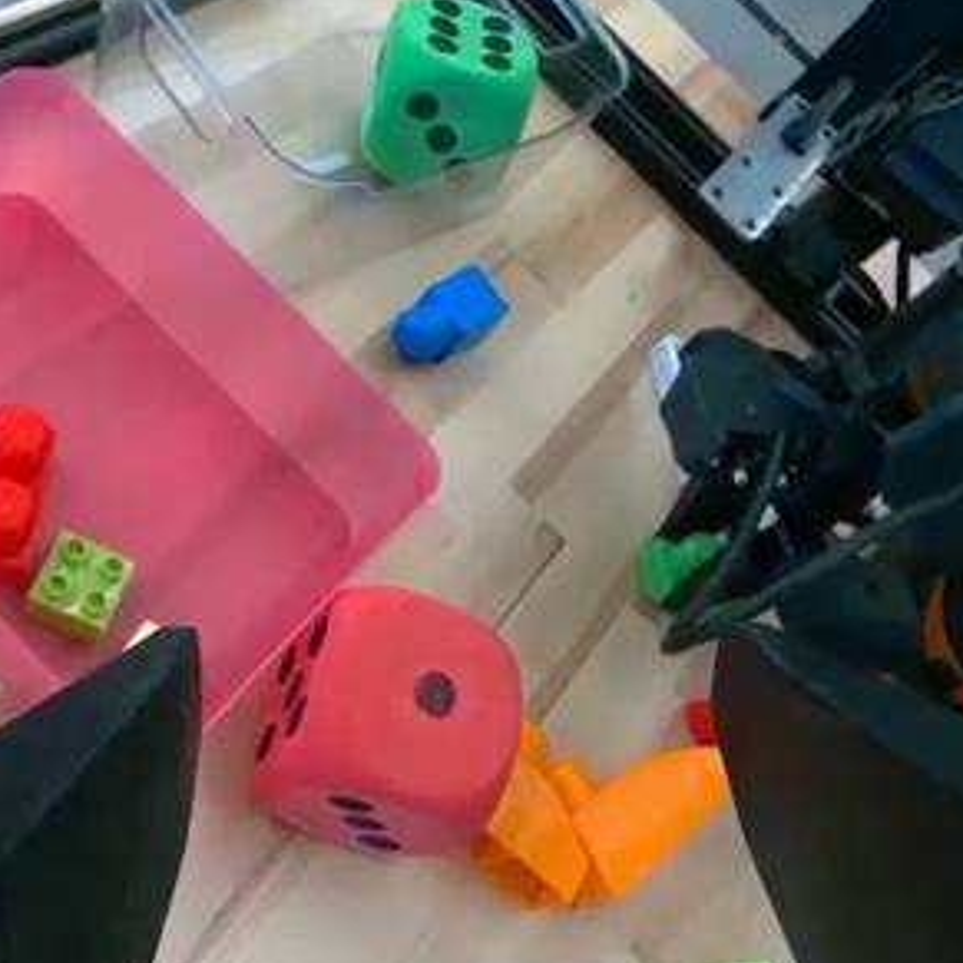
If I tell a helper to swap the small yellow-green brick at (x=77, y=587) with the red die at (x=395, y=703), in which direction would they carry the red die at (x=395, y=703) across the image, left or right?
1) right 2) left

2

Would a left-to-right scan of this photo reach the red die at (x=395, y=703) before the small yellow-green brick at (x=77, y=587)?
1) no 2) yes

1

